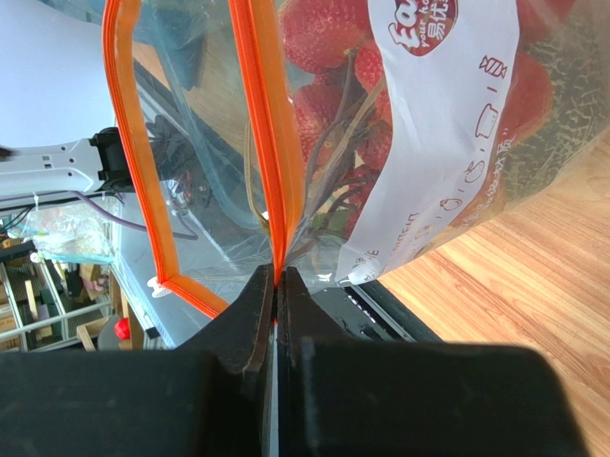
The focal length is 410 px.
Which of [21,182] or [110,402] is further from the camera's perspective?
[21,182]

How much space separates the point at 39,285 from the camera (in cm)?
396.1

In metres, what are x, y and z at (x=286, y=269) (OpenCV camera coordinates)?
(-0.006, 0.013, 0.133)

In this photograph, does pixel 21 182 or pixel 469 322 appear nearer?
pixel 469 322

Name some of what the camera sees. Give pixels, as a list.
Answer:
- white label (436,124)
- netted green melon (576,96)

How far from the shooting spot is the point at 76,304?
3961mm

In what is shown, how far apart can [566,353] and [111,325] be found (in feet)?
5.03

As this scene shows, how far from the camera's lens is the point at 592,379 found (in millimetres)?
291

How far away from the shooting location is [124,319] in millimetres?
1373

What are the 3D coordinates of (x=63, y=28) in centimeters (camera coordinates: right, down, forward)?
(-40.6, -33.7, 65.5)

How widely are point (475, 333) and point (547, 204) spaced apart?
12.1 cm

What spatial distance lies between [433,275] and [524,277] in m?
0.07

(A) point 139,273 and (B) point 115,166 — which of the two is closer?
(B) point 115,166

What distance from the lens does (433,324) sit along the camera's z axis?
37.6 cm

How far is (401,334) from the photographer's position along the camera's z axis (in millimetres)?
412

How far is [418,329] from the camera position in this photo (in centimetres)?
39.4

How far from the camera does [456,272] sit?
0.35 meters

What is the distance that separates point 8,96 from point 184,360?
2.817ft
